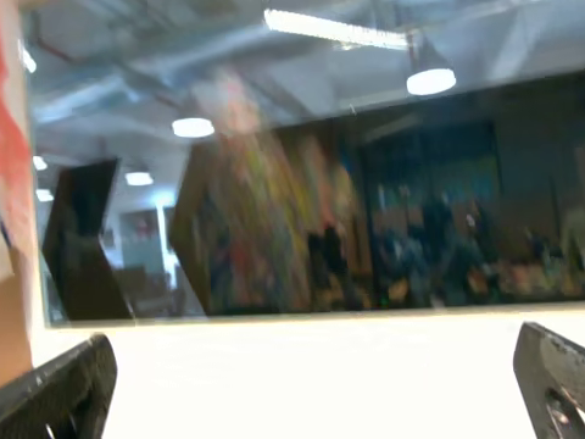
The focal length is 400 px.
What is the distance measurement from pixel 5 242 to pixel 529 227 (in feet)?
3.982

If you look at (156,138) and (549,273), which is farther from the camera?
(156,138)

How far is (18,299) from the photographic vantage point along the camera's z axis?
1033 millimetres

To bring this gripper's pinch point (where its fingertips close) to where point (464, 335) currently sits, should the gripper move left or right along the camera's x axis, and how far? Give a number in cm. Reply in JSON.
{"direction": "right", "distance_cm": 31.6}

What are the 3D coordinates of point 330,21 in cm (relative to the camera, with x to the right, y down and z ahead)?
(8.5, -43.5, 86.1)

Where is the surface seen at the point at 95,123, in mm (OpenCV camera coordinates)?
(-514, -250, 1047)

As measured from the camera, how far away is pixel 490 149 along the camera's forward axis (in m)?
0.759

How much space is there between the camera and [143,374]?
37.39 inches

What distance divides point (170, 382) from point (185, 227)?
1.186 feet

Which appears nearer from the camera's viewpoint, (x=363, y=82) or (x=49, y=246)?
(x=363, y=82)

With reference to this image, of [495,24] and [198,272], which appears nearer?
[495,24]

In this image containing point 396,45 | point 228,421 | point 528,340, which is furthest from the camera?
point 228,421

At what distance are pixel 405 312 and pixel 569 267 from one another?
317mm

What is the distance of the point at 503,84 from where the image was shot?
0.752 m

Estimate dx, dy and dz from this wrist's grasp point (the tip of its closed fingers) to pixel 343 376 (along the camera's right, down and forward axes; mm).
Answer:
(99, 282, 700)

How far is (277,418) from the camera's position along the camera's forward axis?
84.1 centimetres

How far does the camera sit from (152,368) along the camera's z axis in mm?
941

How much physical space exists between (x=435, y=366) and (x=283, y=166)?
20.28 inches

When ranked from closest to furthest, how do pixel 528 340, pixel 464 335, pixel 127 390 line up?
pixel 528 340
pixel 464 335
pixel 127 390

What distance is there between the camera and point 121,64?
3.368 ft

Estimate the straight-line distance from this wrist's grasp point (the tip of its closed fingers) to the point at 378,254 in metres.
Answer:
0.753

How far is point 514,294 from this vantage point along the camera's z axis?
74.8cm

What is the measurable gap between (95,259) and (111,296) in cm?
10.8

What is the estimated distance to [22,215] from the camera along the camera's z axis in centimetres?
106.7

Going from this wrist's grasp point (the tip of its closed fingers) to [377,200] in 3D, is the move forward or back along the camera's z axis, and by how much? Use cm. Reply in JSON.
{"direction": "forward", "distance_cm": 73.2}

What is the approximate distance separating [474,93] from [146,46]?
0.788 meters

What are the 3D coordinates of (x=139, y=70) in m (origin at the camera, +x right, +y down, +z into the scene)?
(-0.386, -0.378, 1.009)
